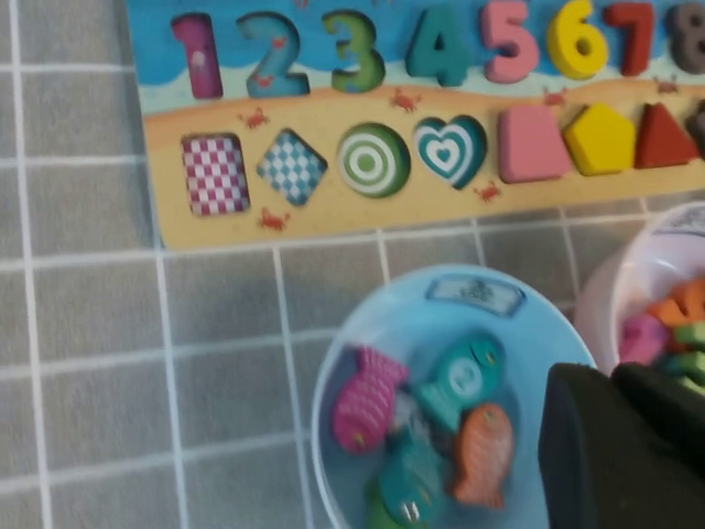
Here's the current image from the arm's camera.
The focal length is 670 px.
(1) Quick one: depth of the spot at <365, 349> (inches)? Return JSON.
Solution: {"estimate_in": 10.8}
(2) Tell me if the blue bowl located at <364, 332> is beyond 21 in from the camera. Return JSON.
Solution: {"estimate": false}
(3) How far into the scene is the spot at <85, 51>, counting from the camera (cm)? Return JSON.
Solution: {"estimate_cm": 28.5}
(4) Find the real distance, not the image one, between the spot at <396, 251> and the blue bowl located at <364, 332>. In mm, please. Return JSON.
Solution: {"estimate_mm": 46}
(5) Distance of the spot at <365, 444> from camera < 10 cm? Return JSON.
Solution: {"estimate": false}
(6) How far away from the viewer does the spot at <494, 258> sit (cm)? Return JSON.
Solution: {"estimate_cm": 31.2}
